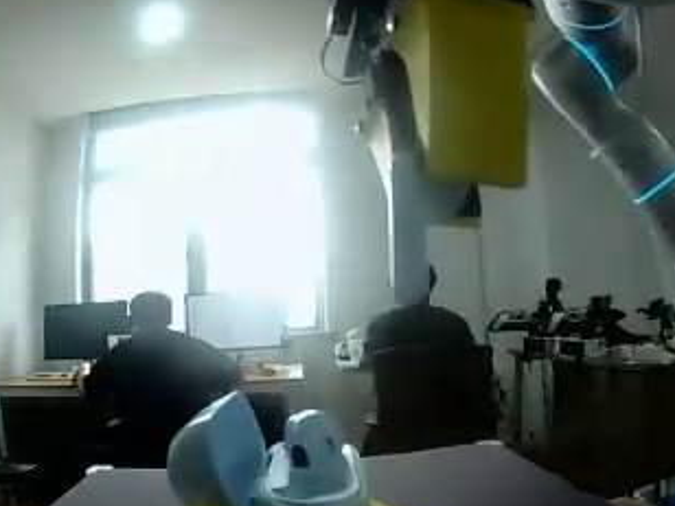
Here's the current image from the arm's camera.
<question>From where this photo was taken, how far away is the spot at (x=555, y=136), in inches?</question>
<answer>113.9 in</answer>
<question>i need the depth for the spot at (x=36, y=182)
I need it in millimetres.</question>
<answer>2625 mm</answer>
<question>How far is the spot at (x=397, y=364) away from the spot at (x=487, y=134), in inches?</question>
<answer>60.5 in</answer>
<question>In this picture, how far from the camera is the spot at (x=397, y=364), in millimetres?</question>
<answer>1554 mm</answer>
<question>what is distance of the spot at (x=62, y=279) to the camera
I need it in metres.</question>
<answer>2.664 m</answer>
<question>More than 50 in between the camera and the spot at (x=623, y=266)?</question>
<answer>yes</answer>
